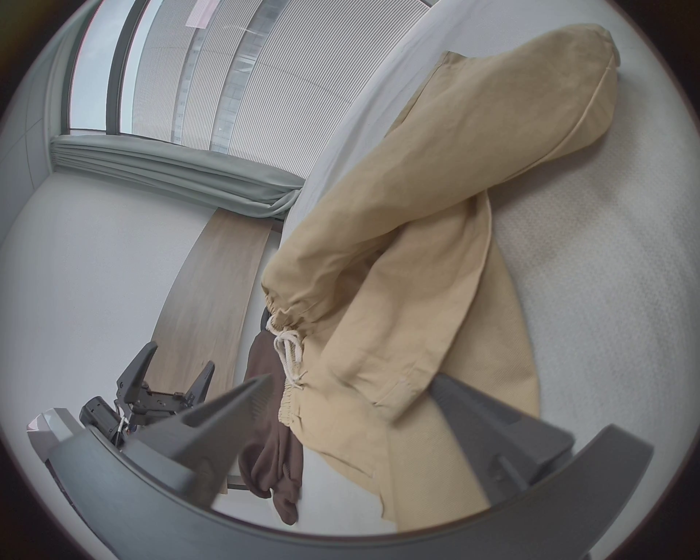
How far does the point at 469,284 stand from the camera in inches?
3.31

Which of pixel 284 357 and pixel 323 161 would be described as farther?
pixel 323 161

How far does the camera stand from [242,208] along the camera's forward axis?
1.019 m

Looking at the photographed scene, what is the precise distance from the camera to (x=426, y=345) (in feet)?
0.291

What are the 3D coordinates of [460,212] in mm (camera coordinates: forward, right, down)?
(88, 58, -36)

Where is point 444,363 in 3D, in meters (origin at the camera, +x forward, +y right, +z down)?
(0.086, 0.049, 0.043)

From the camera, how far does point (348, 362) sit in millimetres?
105

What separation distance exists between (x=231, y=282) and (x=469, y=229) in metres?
1.012

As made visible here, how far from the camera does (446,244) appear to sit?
0.092 m

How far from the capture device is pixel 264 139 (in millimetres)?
896

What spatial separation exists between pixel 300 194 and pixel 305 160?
0.765 feet

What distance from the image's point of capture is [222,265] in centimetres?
87.6

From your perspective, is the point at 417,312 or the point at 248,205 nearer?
the point at 417,312

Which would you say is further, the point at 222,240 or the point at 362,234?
the point at 222,240

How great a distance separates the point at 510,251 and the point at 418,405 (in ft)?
0.317

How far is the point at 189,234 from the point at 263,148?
675 millimetres

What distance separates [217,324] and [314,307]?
785 millimetres

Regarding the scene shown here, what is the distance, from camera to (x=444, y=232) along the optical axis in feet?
0.299

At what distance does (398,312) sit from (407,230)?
0.047m

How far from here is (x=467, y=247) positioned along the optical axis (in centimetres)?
8.9

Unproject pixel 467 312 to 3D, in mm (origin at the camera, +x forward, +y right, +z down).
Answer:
(84, 59, 16)

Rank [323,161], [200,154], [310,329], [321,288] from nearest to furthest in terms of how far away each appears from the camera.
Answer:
[321,288]
[310,329]
[323,161]
[200,154]

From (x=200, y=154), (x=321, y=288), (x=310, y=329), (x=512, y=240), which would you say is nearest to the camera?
(x=512, y=240)
